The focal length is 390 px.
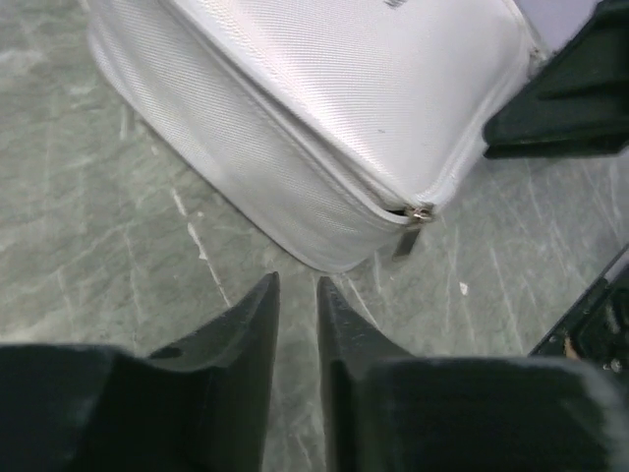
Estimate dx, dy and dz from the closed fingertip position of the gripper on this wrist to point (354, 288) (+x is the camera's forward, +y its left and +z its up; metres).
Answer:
(0.101, -0.033, -0.015)

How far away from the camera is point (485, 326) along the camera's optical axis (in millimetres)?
293

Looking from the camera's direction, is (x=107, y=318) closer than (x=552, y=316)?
Yes

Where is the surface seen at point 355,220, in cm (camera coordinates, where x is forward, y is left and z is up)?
(18.2, -2.0, 0.8)

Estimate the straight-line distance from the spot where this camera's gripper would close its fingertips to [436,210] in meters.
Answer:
0.077

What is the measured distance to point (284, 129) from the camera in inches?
6.48

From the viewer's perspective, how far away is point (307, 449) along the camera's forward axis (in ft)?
0.660

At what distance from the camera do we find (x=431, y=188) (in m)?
0.183

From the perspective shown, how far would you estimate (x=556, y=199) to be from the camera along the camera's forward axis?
1.348 ft

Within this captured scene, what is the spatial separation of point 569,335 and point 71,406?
392 mm

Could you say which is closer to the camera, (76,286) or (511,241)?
(76,286)

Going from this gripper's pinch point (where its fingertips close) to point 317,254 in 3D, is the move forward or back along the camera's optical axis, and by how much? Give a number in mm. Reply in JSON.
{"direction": "forward", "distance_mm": 74}

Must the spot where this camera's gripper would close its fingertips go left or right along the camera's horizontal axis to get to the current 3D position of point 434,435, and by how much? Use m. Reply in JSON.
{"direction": "right", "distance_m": 0.018}

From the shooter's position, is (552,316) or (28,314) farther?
(552,316)

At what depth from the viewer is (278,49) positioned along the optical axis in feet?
0.533

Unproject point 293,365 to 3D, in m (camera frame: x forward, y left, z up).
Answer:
(0.214, 0.011, -0.070)

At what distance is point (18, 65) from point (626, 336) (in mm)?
510

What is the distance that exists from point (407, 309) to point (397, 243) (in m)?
0.048

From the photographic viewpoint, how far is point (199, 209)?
0.221 meters

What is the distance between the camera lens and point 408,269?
277mm

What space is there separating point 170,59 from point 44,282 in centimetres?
11.7

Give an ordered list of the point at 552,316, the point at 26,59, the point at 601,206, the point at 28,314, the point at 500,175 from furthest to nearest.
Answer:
1. the point at 601,206
2. the point at 500,175
3. the point at 552,316
4. the point at 26,59
5. the point at 28,314

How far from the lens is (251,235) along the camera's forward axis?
0.754 feet

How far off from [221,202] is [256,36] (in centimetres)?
9.8

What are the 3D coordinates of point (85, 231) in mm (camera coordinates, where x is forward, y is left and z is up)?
(189, 113, 3)

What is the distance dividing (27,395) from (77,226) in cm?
18.1

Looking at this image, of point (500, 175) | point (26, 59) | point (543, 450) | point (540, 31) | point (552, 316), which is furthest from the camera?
point (540, 31)
